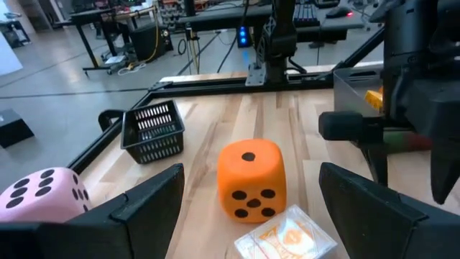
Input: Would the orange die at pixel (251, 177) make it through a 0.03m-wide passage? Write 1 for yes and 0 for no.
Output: 0
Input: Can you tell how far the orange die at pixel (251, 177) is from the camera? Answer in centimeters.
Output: 26.0cm.
